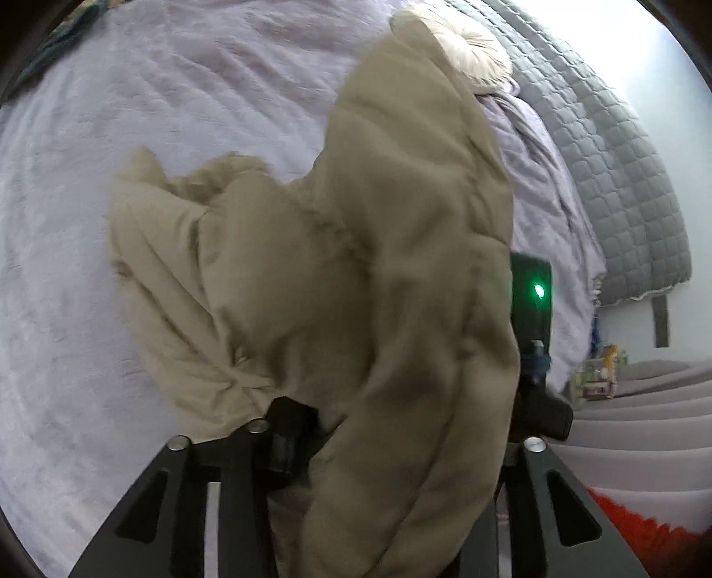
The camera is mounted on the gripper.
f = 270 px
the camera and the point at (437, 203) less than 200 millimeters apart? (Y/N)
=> Y
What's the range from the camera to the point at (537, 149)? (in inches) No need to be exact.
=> ~22 inches
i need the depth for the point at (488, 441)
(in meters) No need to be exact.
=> ~0.06 meters
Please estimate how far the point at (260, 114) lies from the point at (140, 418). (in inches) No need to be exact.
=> ~17 inches
